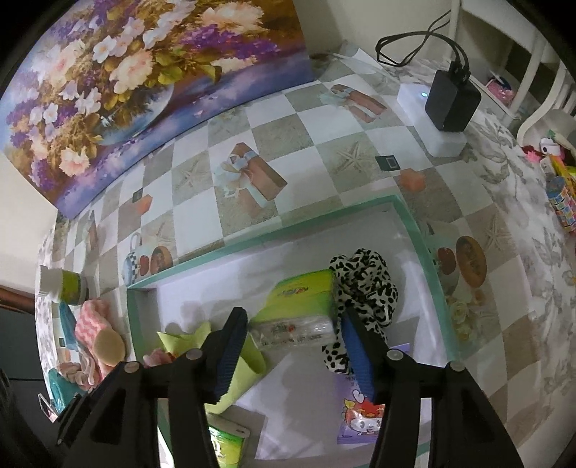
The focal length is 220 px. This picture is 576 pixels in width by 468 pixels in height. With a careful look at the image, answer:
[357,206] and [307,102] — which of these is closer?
[357,206]

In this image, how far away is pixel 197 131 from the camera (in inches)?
11.07

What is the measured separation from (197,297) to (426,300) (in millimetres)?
219

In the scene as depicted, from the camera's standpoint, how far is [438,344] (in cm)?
15.3

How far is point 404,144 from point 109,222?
1.480 ft

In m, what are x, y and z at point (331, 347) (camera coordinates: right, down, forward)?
(0.026, 0.061, 0.134)

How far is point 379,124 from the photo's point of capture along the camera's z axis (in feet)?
0.733

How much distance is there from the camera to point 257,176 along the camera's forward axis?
232mm

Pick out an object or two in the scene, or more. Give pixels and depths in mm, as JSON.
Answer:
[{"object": "green tissue pack", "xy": [299, 310], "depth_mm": 110}, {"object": "black adapter", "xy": [446, 108], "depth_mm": 147}, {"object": "black-and-white spotted scrunchie", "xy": [364, 284], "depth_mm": 162}, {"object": "purple packet", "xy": [360, 414], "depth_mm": 140}]

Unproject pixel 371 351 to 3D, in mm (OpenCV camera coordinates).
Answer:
(32, 39, 78)

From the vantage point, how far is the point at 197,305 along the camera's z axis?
208 mm

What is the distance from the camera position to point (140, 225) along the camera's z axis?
0.255 m

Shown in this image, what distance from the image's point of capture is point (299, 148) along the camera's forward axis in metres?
0.232

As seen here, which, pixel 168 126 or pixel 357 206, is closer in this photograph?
pixel 357 206

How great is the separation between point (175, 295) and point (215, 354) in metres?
0.168

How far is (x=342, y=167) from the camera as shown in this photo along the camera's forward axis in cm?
21.6

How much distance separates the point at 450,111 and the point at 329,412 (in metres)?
0.316
